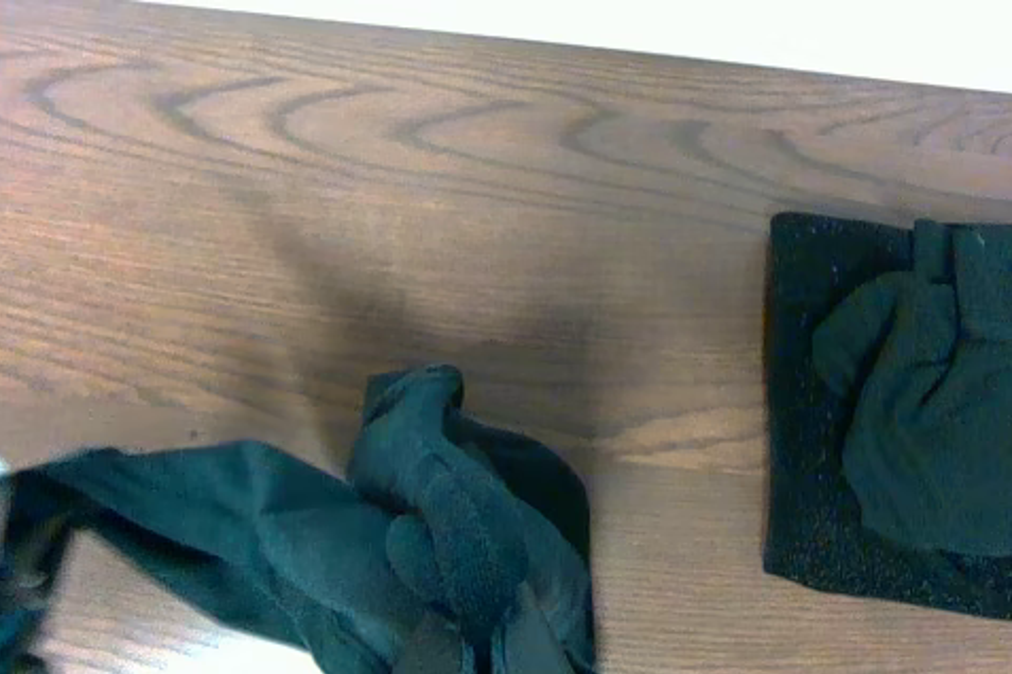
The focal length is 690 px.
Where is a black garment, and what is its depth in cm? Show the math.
Location: (996, 348)
Endpoints: (990, 225), (990, 554)
Apparent size = 554 - 225 = 329 px
True size ≈ 21.6 cm
Depth = focal length × true size / apparent size = 690 × 21.6 / 329 = 45.3 cm
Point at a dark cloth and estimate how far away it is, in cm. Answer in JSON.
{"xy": [826, 552], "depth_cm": 43.6}
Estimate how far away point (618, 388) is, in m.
0.50
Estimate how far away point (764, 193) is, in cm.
54.8
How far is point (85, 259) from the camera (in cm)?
52.6
